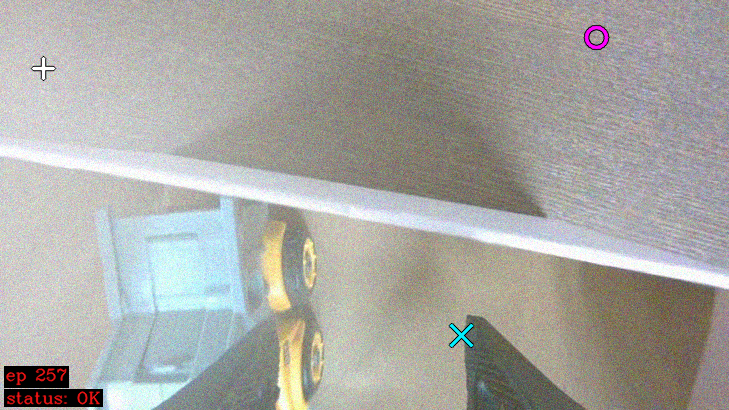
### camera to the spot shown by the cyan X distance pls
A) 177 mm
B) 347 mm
A)

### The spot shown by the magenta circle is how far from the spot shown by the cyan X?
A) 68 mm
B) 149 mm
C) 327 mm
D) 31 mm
B)

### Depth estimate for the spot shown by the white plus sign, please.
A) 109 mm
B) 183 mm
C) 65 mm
B)

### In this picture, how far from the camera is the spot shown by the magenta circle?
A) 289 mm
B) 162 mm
B)

